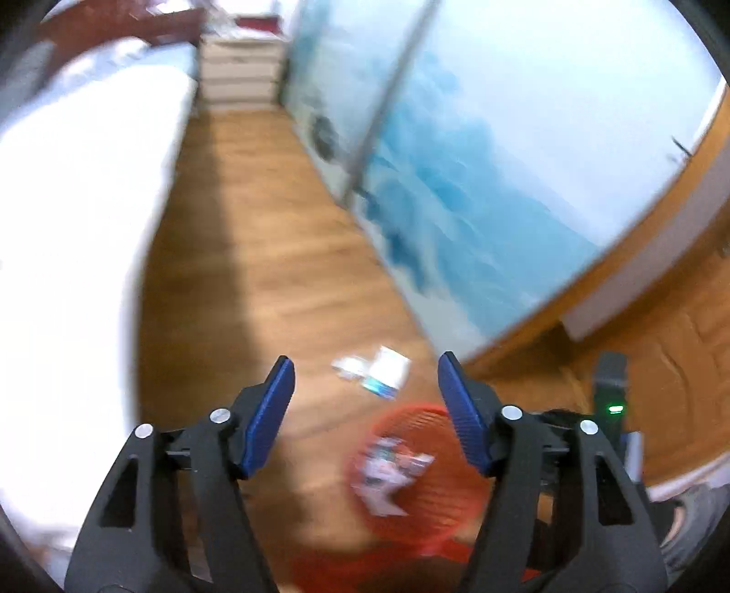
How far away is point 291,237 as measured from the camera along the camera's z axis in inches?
36.64

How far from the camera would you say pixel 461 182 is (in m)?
0.617

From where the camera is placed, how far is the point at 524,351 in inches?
38.71

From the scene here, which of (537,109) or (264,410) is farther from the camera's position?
(537,109)

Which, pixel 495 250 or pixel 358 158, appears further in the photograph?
pixel 358 158

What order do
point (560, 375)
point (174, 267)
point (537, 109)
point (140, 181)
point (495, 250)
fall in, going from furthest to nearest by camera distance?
1. point (560, 375)
2. point (174, 267)
3. point (495, 250)
4. point (537, 109)
5. point (140, 181)

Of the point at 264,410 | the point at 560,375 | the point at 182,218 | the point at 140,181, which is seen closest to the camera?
the point at 264,410

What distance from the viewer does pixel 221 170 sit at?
3.324 feet

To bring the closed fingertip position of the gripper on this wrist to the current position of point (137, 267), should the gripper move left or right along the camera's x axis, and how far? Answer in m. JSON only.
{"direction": "left", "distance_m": 0.208}

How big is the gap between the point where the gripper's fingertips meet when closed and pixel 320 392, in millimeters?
600

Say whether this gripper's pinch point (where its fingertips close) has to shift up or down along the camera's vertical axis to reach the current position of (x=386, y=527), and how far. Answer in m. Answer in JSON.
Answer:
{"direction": "down", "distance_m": 0.432}

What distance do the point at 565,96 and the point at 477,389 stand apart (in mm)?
569

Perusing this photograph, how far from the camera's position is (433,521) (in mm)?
410

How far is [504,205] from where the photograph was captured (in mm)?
535

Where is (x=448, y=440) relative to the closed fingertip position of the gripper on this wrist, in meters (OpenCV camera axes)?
(0.177, 0.280, 0.393)

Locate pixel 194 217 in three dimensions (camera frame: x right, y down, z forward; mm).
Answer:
(-603, -267, 839)

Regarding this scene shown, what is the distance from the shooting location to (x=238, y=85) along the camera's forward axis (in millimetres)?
1209

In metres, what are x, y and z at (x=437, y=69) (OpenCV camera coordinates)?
(0.187, -0.577, 0.538)

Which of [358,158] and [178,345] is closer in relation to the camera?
[178,345]

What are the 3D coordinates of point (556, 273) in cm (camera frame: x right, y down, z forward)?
(38.3, -4.0, 46.9)

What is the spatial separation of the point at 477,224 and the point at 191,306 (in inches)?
30.60

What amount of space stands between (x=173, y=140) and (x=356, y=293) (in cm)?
67.2

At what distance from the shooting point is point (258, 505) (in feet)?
1.534

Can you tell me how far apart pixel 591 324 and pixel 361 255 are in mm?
984

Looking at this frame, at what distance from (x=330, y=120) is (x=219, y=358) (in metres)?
0.994

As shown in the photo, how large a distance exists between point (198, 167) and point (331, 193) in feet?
2.021

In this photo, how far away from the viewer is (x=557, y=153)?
15.37 inches
